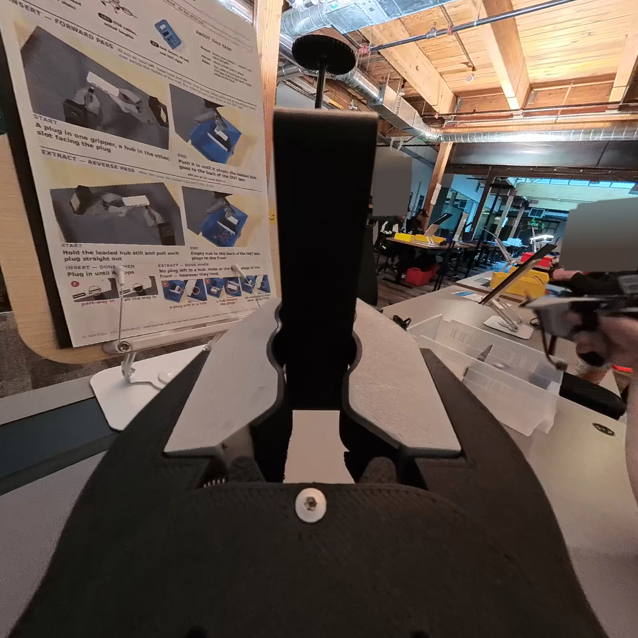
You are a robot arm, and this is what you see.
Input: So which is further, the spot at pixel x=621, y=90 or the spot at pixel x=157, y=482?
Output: spot at pixel x=621, y=90
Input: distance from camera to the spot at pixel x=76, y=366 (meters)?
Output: 1.5
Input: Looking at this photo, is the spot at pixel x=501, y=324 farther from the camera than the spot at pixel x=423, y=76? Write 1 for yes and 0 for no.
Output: 0
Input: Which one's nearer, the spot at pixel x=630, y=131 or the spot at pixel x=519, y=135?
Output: spot at pixel x=630, y=131
